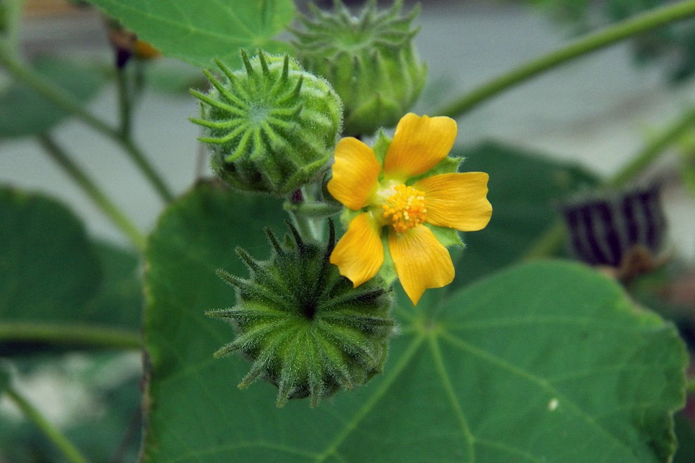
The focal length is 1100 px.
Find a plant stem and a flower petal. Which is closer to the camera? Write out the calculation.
Plant stem: pixel (93, 192), depth ~ 21.5 cm
Flower petal: pixel (420, 261), depth ~ 12.8 cm
Depths: 12.8 < 21.5
Closer: flower petal
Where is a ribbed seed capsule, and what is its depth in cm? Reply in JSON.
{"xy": [307, 322], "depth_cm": 13.1}
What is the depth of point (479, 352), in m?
0.165
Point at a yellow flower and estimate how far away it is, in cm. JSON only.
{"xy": [405, 204], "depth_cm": 13.1}
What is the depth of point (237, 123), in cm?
12.4
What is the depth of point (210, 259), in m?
0.162
